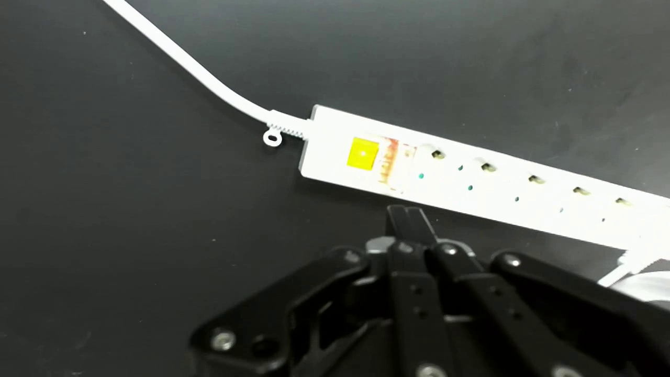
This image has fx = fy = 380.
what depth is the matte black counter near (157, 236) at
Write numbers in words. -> Thirty centimetres
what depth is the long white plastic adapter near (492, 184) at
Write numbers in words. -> Thirty centimetres
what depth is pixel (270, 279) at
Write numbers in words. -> Thirty-two centimetres
